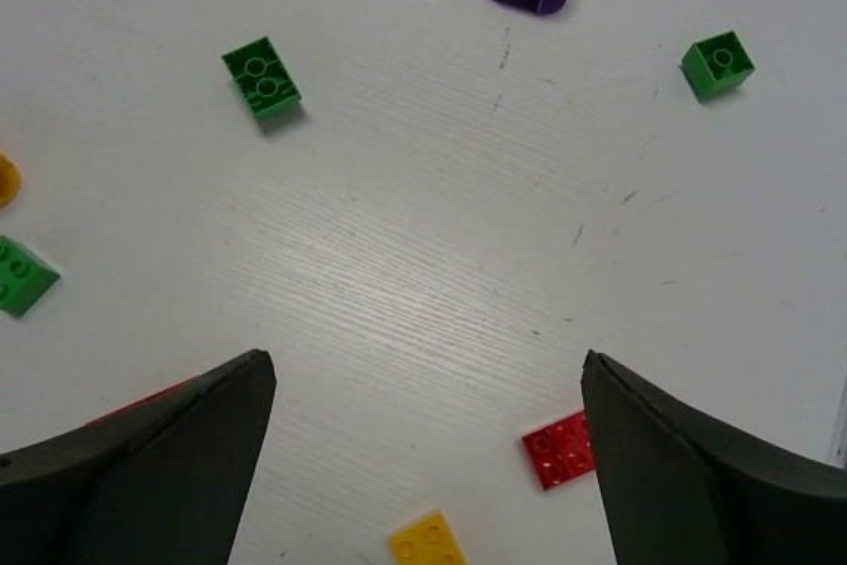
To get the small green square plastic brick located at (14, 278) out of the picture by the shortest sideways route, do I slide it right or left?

left

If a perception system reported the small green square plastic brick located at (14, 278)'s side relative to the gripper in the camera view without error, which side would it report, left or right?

left

